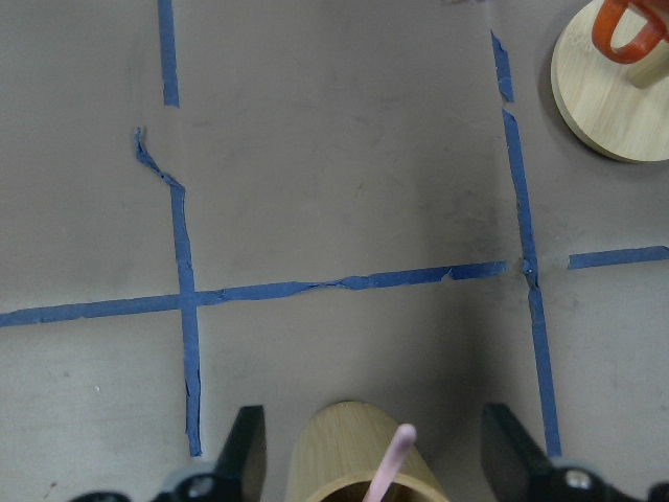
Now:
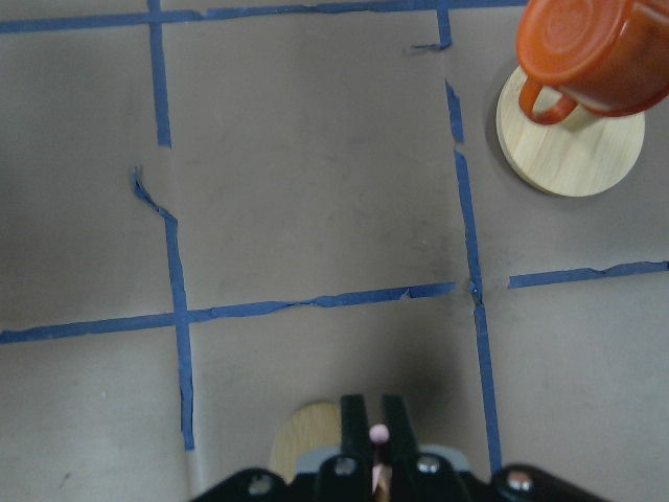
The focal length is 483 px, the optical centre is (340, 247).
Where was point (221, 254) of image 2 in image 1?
[234, 227]
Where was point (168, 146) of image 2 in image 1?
[176, 106]
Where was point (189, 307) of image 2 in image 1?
[197, 288]
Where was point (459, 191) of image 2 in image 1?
[509, 157]
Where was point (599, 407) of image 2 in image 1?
out of view
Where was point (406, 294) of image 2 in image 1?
[448, 275]
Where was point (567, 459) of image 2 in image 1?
[642, 473]
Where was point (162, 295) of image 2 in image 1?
[166, 274]
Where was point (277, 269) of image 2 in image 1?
[299, 245]
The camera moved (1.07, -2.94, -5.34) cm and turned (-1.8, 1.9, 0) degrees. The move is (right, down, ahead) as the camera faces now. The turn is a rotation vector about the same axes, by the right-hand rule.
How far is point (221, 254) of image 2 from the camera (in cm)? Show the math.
In image 1: (234, 227)
Lens distortion: small
Corrected for the turn = (234, 227) rotated by (1.8, -1.9, 0) degrees = (217, 212)
Shift in y = 212 - 254 = -42 px
Pixels from centre = 212 - 247 = -35 px
Depth = (focal length * move down - pixels from centre * move ahead) / shift = (483 * (-2.94) - (-35) * (-5.34)) / (-42) = (-1420.02 - 186.9) / (-42) = -1606.92 / (-42) = 38.3 cm
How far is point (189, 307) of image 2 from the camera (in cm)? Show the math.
In image 1: (197, 288)
Lens distortion: small
Corrected for the turn = (197, 288) rotated by (1.8, -1.9, 0) degrees = (180, 273)
Shift in y = 273 - 307 = -34 px
Pixels from centre = 273 - 247 = 26 px
Depth = (focal length * move down - pixels from centre * move ahead) / shift = (483 * (-2.94) - 26 * (-5.34)) / (-34) = (-1420.02 - (-138.84)) / (-34) = -1281.18 / (-34) = 37.7 cm
